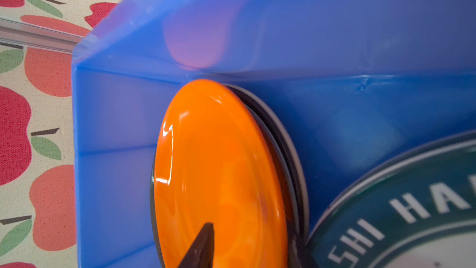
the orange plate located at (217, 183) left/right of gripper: left
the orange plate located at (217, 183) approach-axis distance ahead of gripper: 5.1 centimeters
